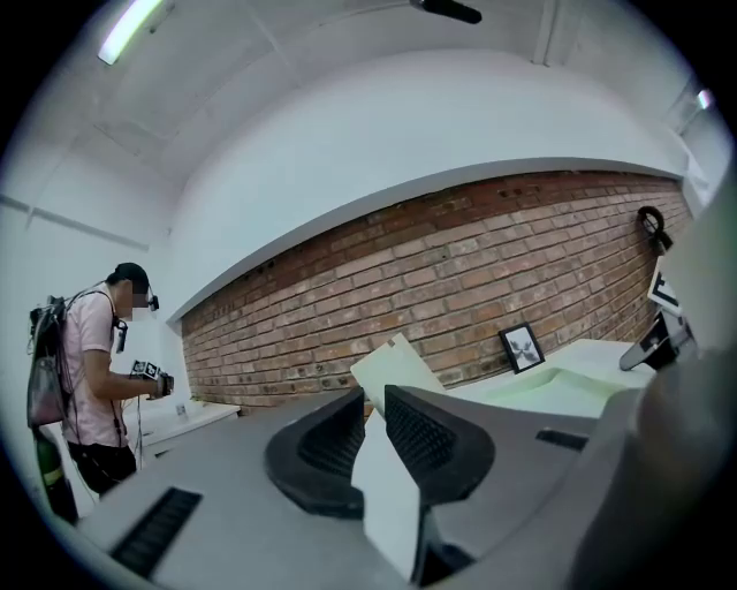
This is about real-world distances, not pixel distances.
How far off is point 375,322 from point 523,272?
0.56 metres

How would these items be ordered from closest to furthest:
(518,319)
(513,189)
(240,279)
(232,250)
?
(518,319) < (513,189) < (232,250) < (240,279)

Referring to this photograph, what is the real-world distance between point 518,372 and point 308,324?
759mm

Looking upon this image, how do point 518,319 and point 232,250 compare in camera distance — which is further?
point 232,250

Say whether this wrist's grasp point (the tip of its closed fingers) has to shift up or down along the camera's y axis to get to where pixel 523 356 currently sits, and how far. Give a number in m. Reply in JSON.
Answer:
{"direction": "down", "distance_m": 0.130}

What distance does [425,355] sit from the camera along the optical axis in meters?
0.55

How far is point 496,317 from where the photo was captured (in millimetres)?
504

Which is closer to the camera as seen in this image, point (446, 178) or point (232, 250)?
point (446, 178)

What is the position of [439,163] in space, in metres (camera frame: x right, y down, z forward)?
(0.223, -0.449, 0.475)

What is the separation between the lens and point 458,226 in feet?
1.89

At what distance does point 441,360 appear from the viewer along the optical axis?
0.53 metres

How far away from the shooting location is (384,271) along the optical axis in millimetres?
625

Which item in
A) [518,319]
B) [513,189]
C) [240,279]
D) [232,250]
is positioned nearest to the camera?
[518,319]

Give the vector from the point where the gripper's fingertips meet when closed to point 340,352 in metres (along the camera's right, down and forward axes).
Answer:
(-0.128, 0.151, 0.516)

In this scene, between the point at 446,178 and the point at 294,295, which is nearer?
the point at 446,178

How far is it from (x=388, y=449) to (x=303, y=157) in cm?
108.6

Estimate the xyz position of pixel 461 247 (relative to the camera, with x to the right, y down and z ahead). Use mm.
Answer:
(313, -178, 564)

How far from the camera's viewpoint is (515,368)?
1.370 feet

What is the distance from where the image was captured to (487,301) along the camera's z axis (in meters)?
0.52

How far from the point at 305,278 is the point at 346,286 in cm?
19.5

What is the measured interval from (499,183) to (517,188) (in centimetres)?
8.4

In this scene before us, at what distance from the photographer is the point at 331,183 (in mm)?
571

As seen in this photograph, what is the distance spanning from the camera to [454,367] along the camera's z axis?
519 millimetres

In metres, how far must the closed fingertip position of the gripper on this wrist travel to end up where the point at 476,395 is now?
0.47

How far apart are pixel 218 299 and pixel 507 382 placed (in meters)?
1.45

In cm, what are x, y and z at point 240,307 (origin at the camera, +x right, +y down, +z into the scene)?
(-71.3, 5.3, 80.5)

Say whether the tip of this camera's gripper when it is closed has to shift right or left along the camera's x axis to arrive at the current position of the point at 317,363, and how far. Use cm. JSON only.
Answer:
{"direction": "left", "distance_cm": 22.6}
